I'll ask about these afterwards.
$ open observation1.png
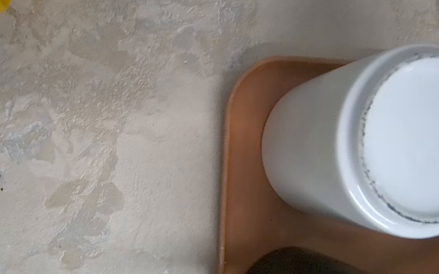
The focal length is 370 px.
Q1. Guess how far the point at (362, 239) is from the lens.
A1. about 0.269 m

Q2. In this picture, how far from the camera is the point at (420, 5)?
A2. about 0.294 m

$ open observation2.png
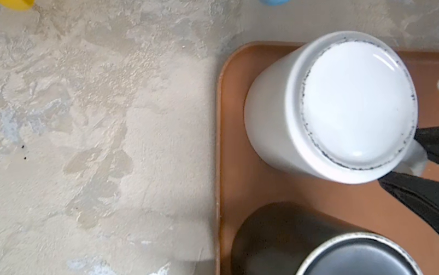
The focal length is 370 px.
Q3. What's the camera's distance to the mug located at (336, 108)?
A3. about 0.213 m

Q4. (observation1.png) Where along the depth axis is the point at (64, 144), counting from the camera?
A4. about 0.215 m

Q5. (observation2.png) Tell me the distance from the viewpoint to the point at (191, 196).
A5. about 0.277 m

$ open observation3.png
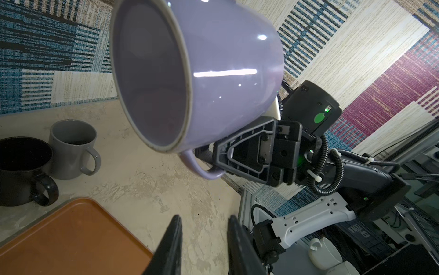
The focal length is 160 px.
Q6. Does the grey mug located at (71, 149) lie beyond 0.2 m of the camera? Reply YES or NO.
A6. YES

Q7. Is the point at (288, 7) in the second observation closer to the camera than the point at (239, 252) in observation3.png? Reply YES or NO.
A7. NO

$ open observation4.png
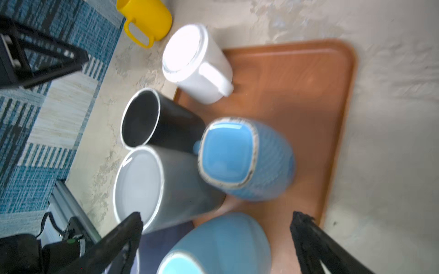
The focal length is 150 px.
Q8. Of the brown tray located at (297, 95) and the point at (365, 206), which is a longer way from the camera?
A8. the brown tray located at (297, 95)

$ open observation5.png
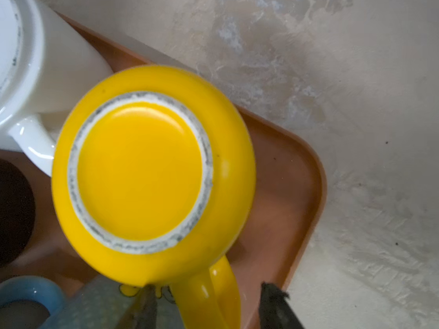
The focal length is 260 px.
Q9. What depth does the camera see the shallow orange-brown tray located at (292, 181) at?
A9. about 0.181 m

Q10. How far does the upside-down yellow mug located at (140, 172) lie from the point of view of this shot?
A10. about 0.090 m

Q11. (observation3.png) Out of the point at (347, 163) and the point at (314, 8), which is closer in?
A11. the point at (347, 163)

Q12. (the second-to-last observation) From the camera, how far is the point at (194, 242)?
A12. about 0.127 m

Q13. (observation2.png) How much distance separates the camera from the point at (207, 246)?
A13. about 0.280 m

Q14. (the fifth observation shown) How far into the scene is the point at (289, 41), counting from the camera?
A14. about 0.190 m

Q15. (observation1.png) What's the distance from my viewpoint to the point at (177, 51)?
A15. about 0.241 m

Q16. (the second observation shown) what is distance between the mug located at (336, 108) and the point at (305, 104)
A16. about 0.019 m

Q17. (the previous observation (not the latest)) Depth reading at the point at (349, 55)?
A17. about 0.175 m

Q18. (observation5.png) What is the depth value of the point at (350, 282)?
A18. about 0.178 m

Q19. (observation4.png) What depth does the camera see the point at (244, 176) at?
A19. about 0.105 m

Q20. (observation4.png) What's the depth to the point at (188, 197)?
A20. about 0.153 m

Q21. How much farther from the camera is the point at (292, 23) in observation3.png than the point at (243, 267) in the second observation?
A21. 0.302 m

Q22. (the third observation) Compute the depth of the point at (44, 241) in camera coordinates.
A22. about 0.274 m

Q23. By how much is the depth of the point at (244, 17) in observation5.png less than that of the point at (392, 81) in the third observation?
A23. 0.358 m

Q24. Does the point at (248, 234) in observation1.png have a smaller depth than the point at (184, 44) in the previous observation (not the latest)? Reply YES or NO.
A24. NO

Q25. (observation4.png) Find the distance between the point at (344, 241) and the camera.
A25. about 0.151 m

